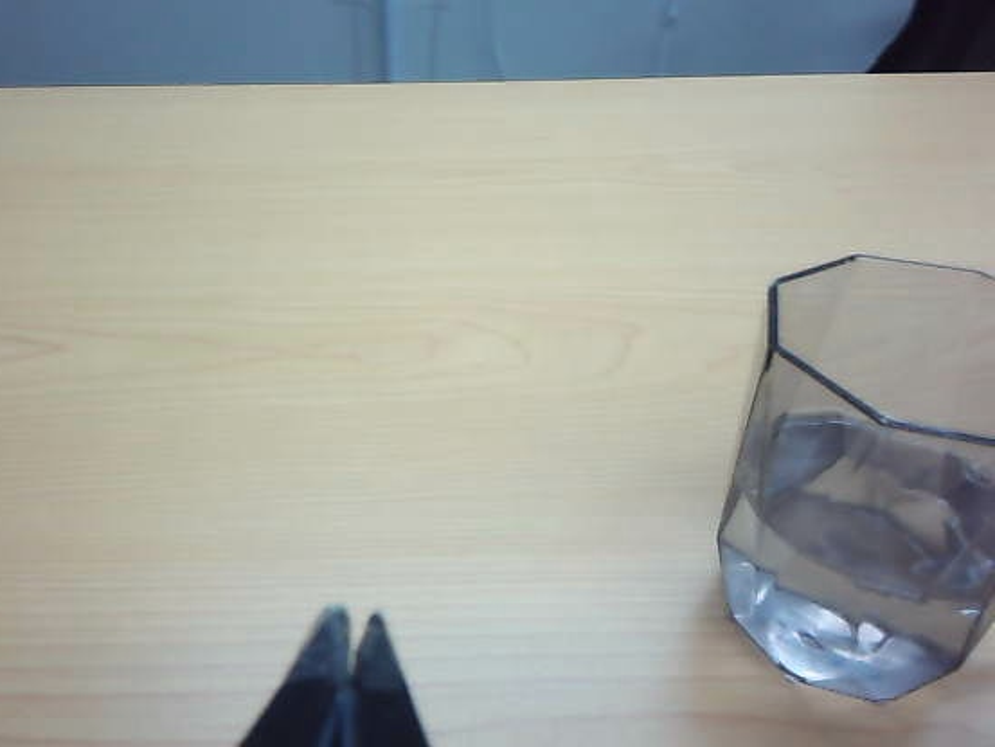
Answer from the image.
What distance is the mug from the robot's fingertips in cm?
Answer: 14.0
